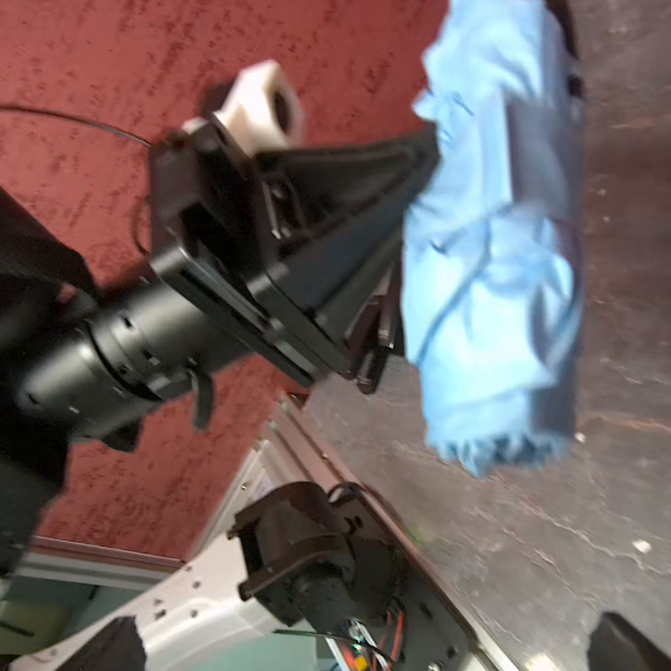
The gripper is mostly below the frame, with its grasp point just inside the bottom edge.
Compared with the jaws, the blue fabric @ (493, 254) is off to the right.
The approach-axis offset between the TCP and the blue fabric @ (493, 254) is 3.2 in.
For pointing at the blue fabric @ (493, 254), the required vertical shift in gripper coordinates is up.
